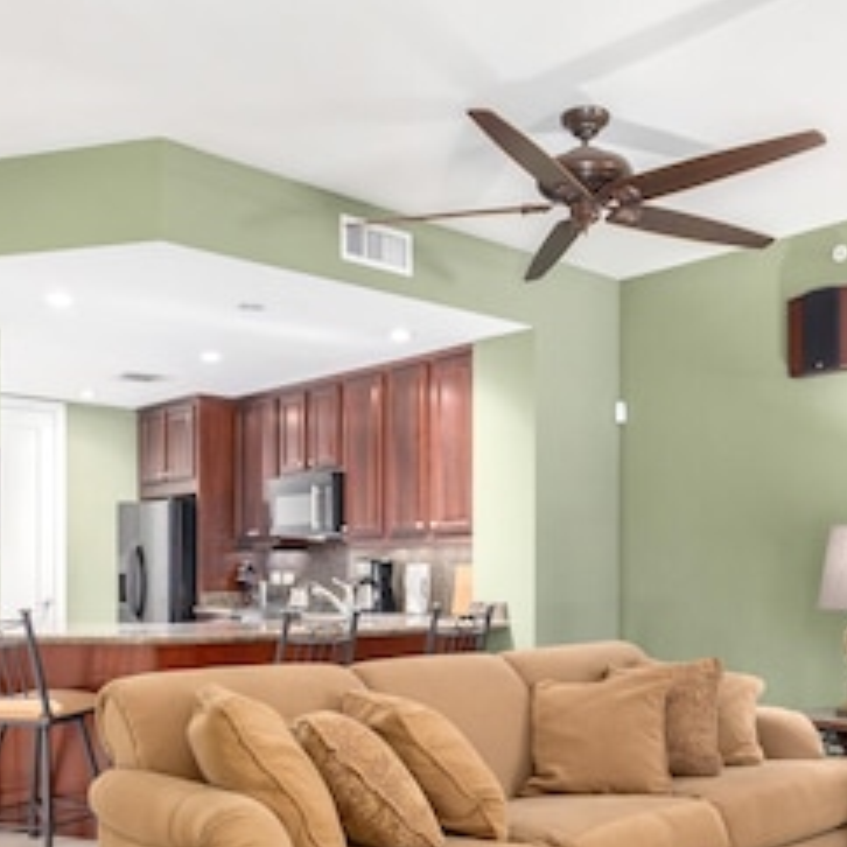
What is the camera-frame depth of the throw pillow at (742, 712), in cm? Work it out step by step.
Edge pixels: (742, 672), (742, 766)
Real size across the view ≈ 33.9 cm
Apparent size = 766 - 672 = 94 px
Focal length ≈ 1060 px
Distance = focal length × real size / apparent size = 1060 × 33.9 / 94 = 382.3 cm
